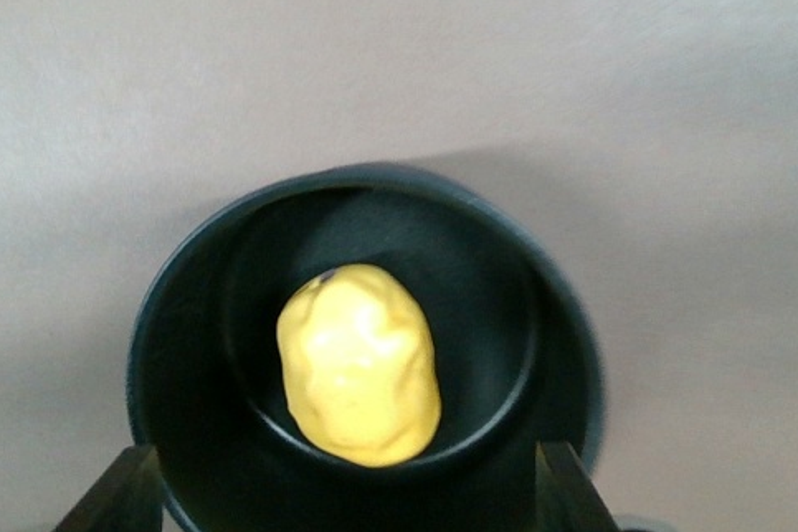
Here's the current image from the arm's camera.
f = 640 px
How much jaw opening does the potato at (x=359, y=362) require?
(a) 6.2 cm
(b) 3.5 cm
(a) 6.2 cm
What's the range from the camera to the potato at (x=359, y=362)?
(a) 37.8 cm
(b) 25.0 cm
(b) 25.0 cm
how far away is the pot at (x=187, y=367) from the camera in this shot
(a) 59.2 cm
(b) 27.3 cm
(b) 27.3 cm
